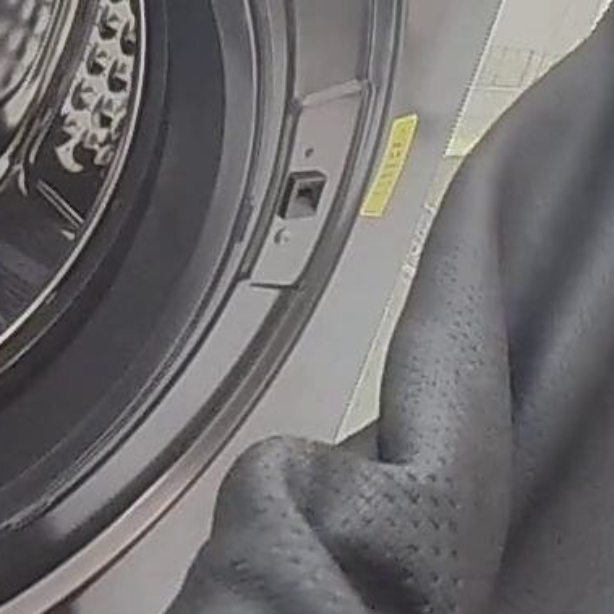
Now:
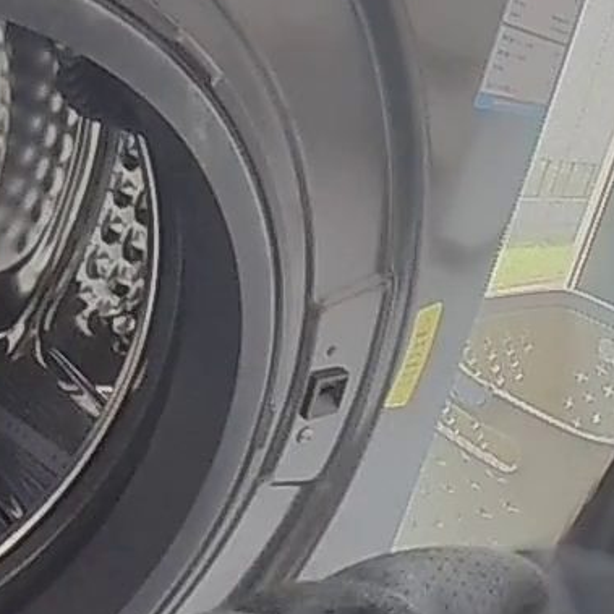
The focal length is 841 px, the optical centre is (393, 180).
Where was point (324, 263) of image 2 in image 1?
[305, 60]
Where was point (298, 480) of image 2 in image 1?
[277, 283]
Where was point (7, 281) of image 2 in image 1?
out of view
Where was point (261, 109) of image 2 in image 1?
out of view
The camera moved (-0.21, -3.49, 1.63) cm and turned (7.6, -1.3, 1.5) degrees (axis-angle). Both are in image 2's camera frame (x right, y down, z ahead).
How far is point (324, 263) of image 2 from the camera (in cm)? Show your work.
Match in image 1: (305, 60)
Lens distortion: small
Corrected for the turn = (305, 60) rotated by (-7.6, 1.3, -1.5) degrees = (323, 175)
Shift in y = 175 − 263 = -88 px
Pixels from centre = 175 − 180 = -5 px
Depth = (focal length × move down − pixels from centre × move ahead) / shift = (841 × (-3.49) − (-5) × 1.63) / (-88) = (-2935.09 − (-8.15)) / (-88) = -2926.94 / (-88) = 33.3 cm
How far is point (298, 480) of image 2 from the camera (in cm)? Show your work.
Match in image 1: (277, 283)
Lens distortion: too large to triangulate
Depth ≈ 37.3 cm
